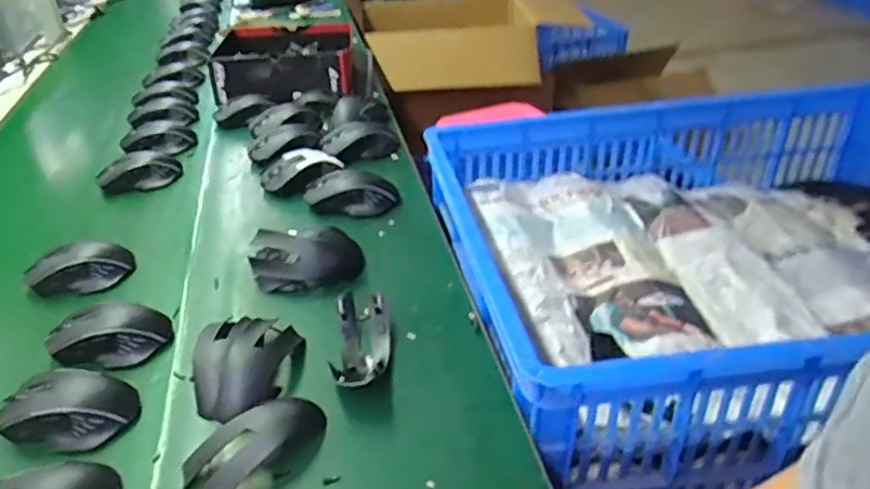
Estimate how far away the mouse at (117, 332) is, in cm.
64.3
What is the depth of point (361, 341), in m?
0.59
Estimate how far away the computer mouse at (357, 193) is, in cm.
83.3
